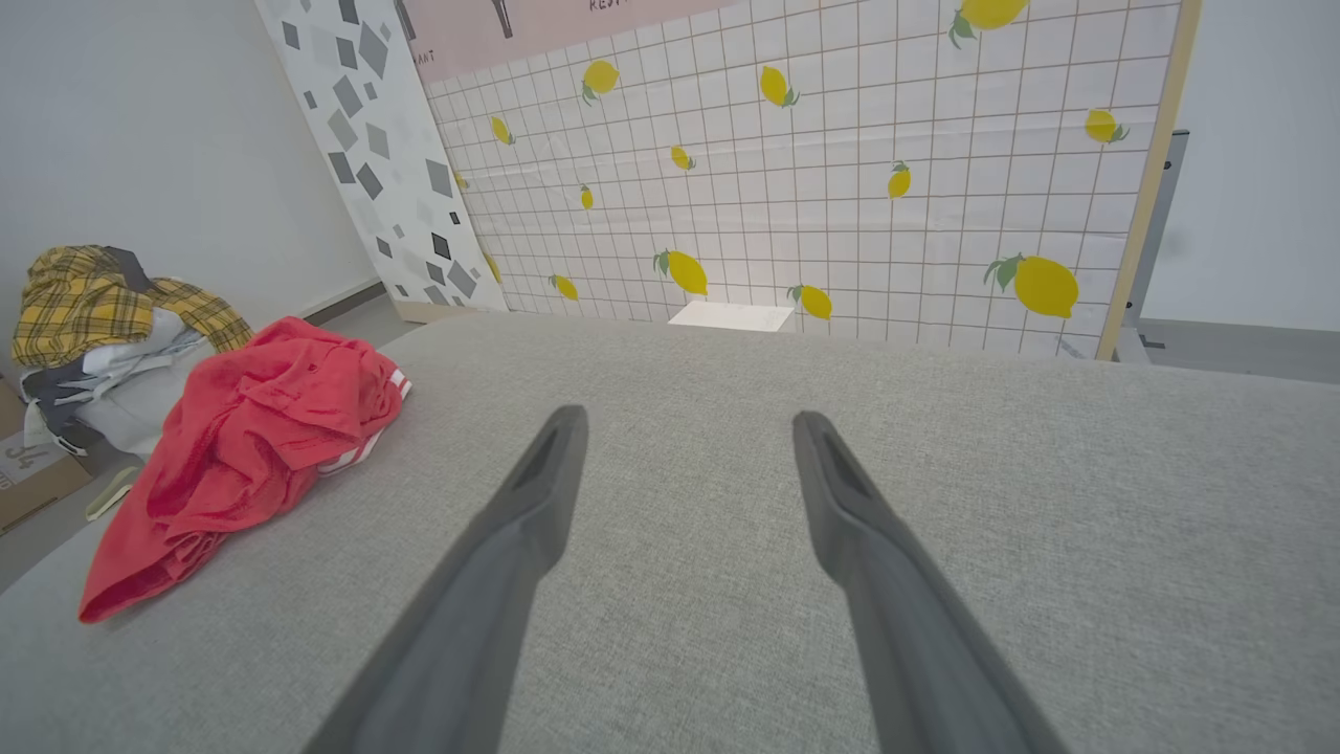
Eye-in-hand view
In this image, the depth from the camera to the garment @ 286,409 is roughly 31 centimetres.
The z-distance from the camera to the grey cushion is 22 centimetres.
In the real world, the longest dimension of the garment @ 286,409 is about 20 centimetres.
